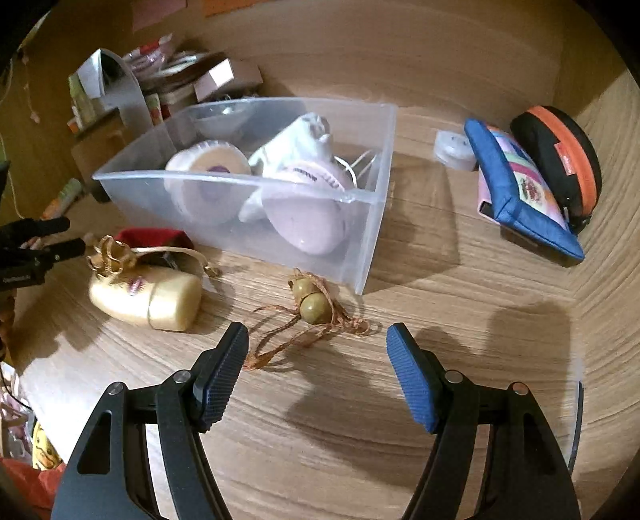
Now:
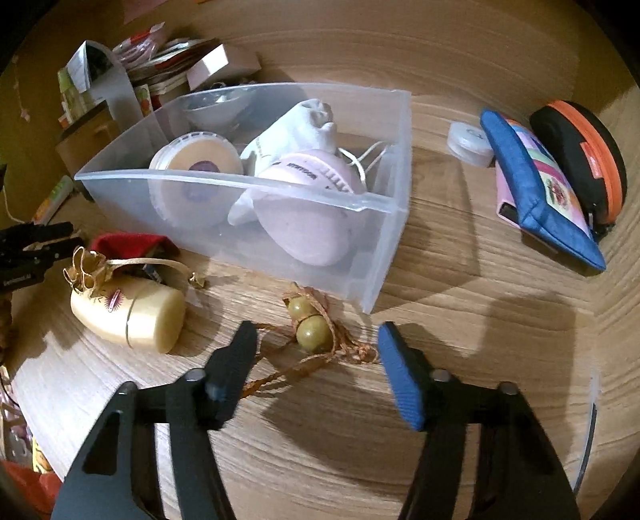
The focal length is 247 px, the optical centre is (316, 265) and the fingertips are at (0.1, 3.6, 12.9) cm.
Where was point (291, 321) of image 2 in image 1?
[295, 301]
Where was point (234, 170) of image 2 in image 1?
[245, 173]
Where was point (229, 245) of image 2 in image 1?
[239, 240]
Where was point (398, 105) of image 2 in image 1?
[386, 118]
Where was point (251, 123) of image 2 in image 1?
[254, 133]
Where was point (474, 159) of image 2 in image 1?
[458, 164]
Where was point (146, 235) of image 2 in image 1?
[165, 229]
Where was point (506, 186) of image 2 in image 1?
[485, 186]
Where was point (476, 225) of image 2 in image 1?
[458, 222]
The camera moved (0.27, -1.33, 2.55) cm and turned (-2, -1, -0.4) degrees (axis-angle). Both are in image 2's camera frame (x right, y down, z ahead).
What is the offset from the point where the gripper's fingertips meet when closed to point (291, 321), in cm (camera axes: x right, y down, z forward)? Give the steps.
In image 1: (295, 301)
Lens distortion: small
Corrected for the turn = (295, 301) rotated by (2, 1, 0.4) degrees = (299, 292)
Disparity in y = 292 - 321 = -29 px
Pixels from centre = 292 - 265 = 27 px
Depth = (focal length · move down - pixels from centre · move ahead) / disparity = (247 · (-1.33) - 27 · 2.55) / (-29) = (-328.51 - 68.85) / (-29) = -397.36 / (-29) = 13.7 cm
Right of the camera = (x - centre x) · depth / focal length = (291 - 316) · 13.7 / 247 = -1.4 cm
Down from the camera = (y - centre y) · depth / focal length = (321 - 265) · 13.7 / 247 = 3.1 cm
From the fingertips = (right, down, depth) - fingertips = (-1.4, 3.1, 13.7) - (0.1, 3.6, 12.9) = (-1.5, -0.5, 0.8) cm
Would the fingertips close on that exact spot? maybe
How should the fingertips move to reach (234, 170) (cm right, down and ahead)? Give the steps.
In image 1: (245, 173)
Lens distortion: small
Corrected for the turn = (245, 173) rotated by (2, 1, 0.4) degrees = (249, 163)
Disparity in x = 249 - 234 = 15 px
Pixels from centre = 249 - 316 = -67 px
Depth = (focal length · move right - pixels from centre · move ahead) / disparity = (247 · 0.27 - (-67) · 2.55) / 15 = (66.69 - (-170.85)) / 15 = 237.54 / 15 = 15.8 cm
Right of the camera ≈ -5.8 cm
Down from the camera ≈ -6.8 cm
From the fingertips = (right, down, depth) - fingertips = (-5.8, -6.8, 15.8) - (0.1, 3.6, 12.9) = (-5.9, -10.4, 2.9) cm
Would the fingertips close on that exact spot? no
